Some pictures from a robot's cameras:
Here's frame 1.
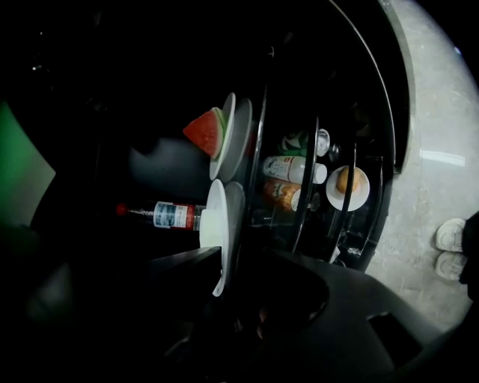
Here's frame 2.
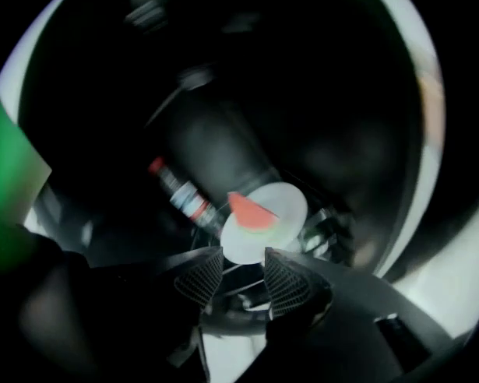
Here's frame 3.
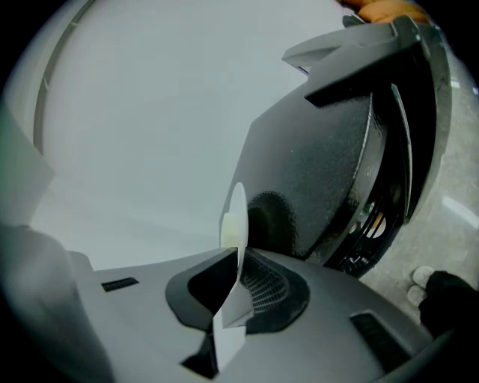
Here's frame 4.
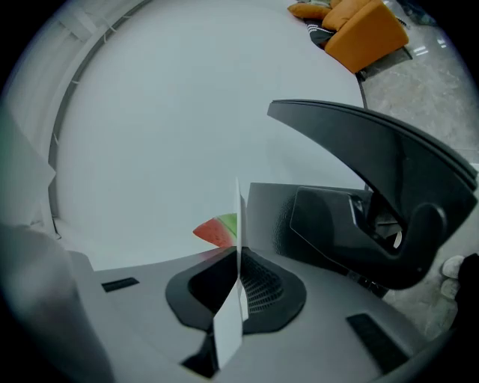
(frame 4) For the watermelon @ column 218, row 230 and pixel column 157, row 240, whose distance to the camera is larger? pixel column 157, row 240
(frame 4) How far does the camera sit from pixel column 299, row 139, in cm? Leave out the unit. 41.2
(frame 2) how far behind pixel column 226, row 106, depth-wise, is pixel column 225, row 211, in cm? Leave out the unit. 9.9
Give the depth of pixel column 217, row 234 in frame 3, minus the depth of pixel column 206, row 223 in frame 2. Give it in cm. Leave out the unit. 19.7
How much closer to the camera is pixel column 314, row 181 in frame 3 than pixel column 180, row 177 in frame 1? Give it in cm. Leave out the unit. 18.0
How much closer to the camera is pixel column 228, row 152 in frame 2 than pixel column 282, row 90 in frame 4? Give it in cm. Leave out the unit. 7.7
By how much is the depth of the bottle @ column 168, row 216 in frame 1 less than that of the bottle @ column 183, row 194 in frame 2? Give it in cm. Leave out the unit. 7.4
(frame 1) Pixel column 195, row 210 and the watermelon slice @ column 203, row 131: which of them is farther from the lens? pixel column 195, row 210
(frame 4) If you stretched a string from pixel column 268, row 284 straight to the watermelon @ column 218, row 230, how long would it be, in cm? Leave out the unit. 7.8
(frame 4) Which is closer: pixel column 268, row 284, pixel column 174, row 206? pixel column 268, row 284
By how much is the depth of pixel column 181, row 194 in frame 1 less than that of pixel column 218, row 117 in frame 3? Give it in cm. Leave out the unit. 7.5
